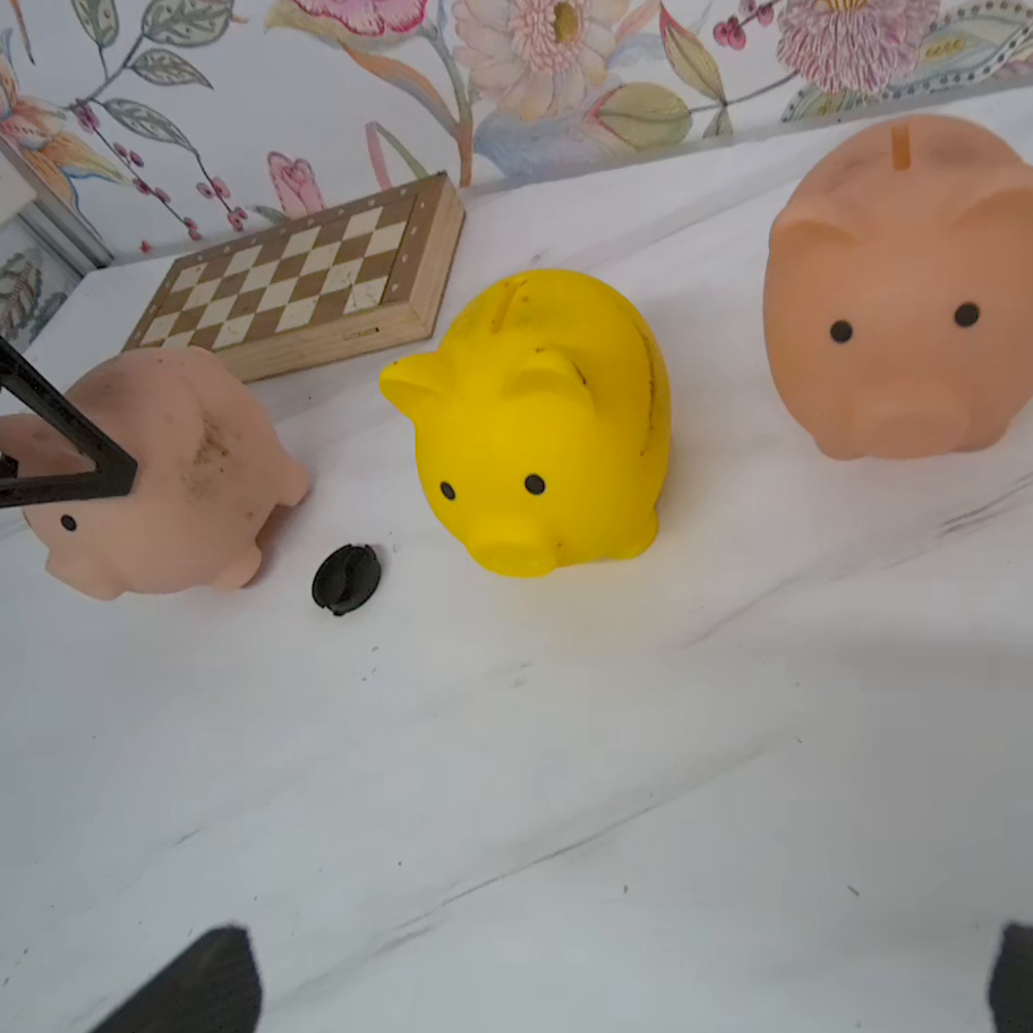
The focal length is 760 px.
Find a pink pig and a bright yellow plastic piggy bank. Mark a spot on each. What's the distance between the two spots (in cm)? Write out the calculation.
Pink pig: pixel (918, 270), depth ≈ 23.3 cm
Bright yellow plastic piggy bank: pixel (540, 397), depth ≈ 25.6 cm
Gap across the image ≈ 12.2 cm
Depth gap = 25.6 − 23.3 = 2.3 cm
Distance = √(gap across the image² + depth gap²) = √(12.2² + 2.3²) = 12.4 cm
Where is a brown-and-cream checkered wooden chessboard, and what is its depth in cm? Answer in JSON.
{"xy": [321, 288], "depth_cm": 48.6}
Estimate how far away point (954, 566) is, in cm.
28.1
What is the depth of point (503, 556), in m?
0.29
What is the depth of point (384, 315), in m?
0.45
